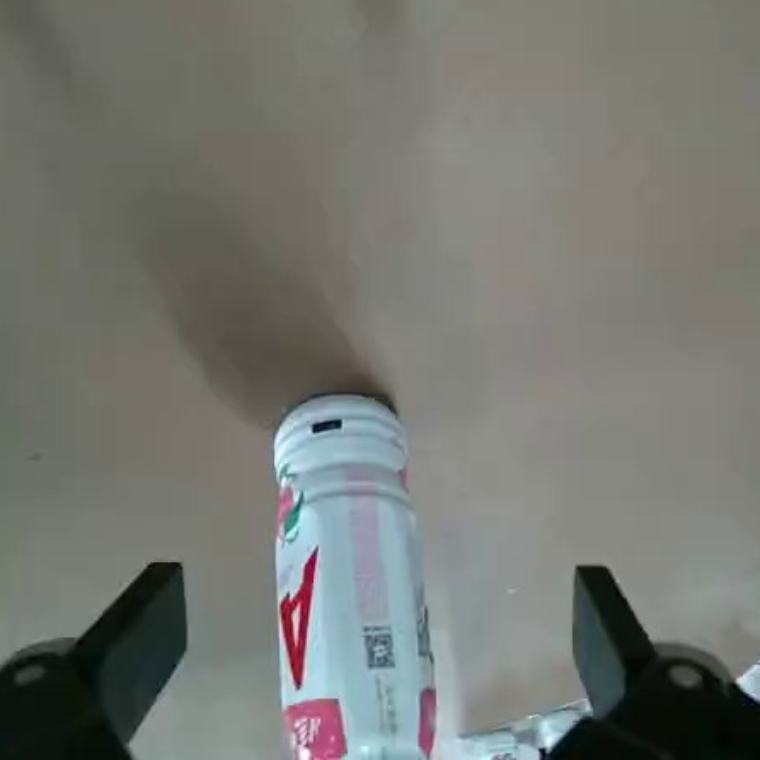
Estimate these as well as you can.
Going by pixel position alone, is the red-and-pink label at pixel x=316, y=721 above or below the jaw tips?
In the frame, the red-and-pink label at pixel x=316, y=721 is below the jaw tips.
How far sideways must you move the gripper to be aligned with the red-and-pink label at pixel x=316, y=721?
It's 3.1 centimeters to the left.
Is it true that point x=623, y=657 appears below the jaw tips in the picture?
Yes.
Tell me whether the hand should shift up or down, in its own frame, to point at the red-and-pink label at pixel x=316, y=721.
It's down in the gripper's frame.
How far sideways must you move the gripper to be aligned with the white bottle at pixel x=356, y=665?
It's 1.7 centimeters to the left.
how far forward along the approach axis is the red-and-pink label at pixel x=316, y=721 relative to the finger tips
Roughly 7.7 centimeters ahead of the tips.
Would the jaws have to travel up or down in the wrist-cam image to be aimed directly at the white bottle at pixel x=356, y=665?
Nudge it down.
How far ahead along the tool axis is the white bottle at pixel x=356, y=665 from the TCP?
It's 8.5 centimeters.
